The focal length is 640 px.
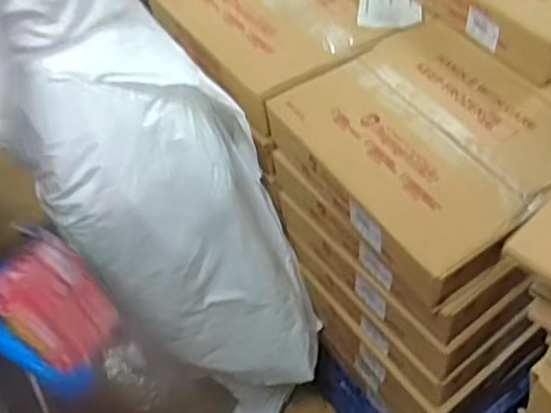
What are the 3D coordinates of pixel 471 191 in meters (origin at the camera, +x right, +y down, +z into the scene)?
(0.260, -0.021, 0.812)

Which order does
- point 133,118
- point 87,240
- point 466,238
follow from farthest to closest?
point 87,240
point 133,118
point 466,238

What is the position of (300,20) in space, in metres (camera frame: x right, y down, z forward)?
(0.048, -0.320, 1.097)

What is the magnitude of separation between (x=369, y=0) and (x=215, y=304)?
592 mm

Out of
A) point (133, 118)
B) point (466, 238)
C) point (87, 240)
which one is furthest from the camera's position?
point (87, 240)

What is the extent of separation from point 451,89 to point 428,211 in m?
0.241

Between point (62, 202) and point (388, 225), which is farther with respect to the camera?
point (62, 202)

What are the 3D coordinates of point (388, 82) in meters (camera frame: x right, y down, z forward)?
(0.177, -0.192, 0.971)

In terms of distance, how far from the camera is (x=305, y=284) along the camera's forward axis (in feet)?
3.954

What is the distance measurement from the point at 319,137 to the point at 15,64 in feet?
1.249

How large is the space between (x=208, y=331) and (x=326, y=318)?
257 millimetres

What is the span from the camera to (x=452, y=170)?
0.839 m

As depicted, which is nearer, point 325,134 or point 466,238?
point 466,238

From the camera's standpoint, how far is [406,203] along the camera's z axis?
2.675 feet

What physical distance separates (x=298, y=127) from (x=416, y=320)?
12.84 inches

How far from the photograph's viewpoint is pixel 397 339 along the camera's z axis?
98.4 centimetres

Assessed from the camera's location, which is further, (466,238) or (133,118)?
(133,118)

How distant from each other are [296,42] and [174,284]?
436 mm

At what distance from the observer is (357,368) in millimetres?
1207

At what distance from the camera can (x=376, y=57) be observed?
1010 millimetres

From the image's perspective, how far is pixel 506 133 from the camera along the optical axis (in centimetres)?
87.4

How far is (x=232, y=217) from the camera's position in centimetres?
99.3

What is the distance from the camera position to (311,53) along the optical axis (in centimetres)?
103.9
